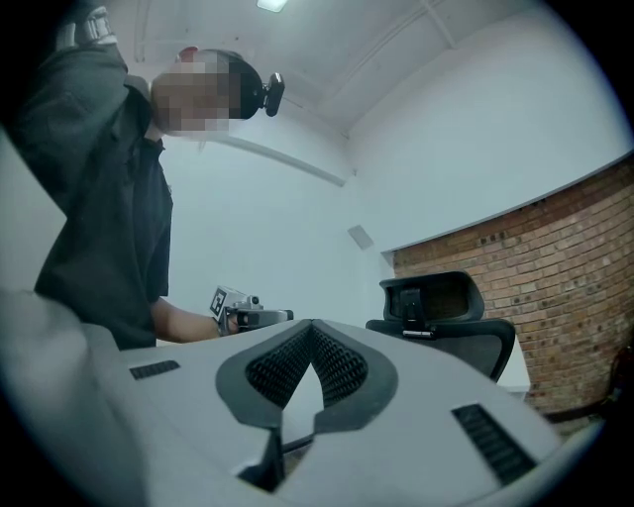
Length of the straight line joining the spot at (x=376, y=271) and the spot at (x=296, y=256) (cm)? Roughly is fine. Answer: Taking depth into account, the spot at (x=376, y=271) and the spot at (x=296, y=256) are 68 cm apart.
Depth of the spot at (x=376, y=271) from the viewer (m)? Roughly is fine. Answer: From the lens, the spot at (x=376, y=271) is about 1.19 m away.
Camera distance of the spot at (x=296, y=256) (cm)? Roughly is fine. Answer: The z-distance from the camera to the spot at (x=296, y=256) is 98 cm.
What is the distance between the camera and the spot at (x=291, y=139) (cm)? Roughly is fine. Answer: From the viewpoint of this photo, the spot at (x=291, y=139) is 120 cm away.
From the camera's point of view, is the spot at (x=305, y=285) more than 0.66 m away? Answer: Yes
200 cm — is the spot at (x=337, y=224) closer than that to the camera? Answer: Yes
